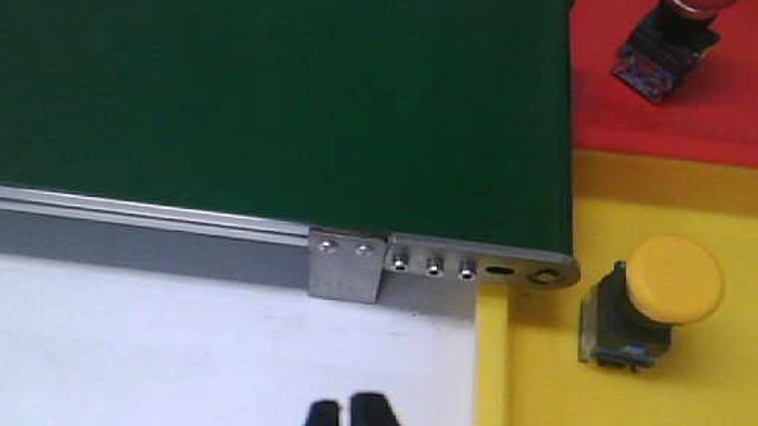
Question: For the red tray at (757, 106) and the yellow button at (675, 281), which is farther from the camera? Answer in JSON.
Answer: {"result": "red tray"}

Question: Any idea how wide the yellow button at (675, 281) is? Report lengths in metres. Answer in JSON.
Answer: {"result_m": 0.037}

